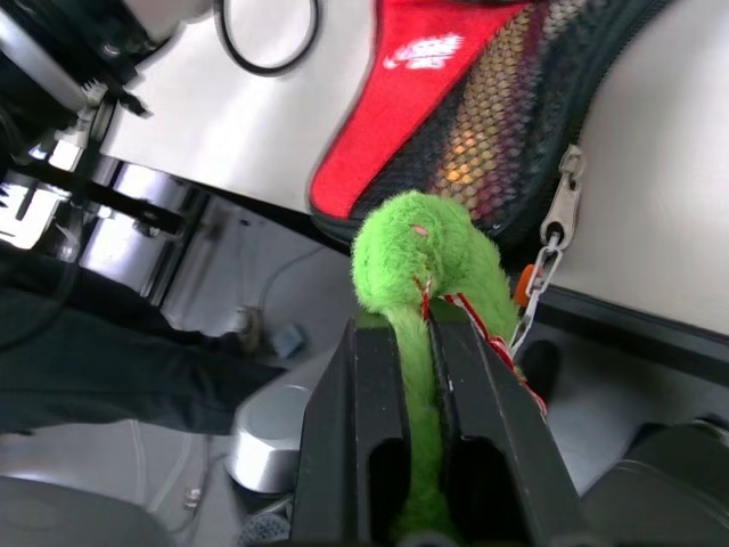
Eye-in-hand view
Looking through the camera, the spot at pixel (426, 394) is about 7.0 cm away.
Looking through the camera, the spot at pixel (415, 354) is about 7.4 cm away.
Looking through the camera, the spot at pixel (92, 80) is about 20.3 cm away.
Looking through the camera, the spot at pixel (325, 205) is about 23.1 cm away.
